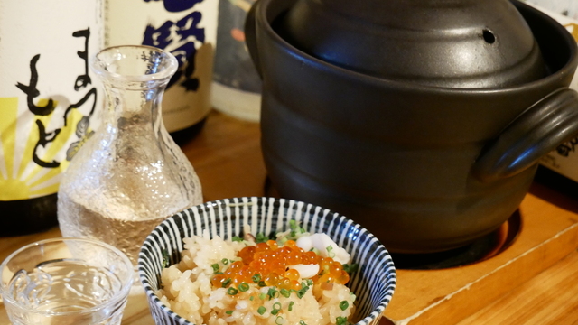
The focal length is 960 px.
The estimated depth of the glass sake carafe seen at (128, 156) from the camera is 52.1 centimetres.
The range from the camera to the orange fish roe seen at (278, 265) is 46.8 centimetres.
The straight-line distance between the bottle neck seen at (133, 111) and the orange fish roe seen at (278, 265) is 11.8 centimetres.
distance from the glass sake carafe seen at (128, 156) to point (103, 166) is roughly 1.4 centimetres
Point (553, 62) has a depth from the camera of 55.6 centimetres.
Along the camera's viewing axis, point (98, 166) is 51.8 centimetres out.
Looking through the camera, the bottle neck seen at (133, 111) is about 51.1 centimetres away.
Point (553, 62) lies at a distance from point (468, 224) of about 11.4 centimetres.
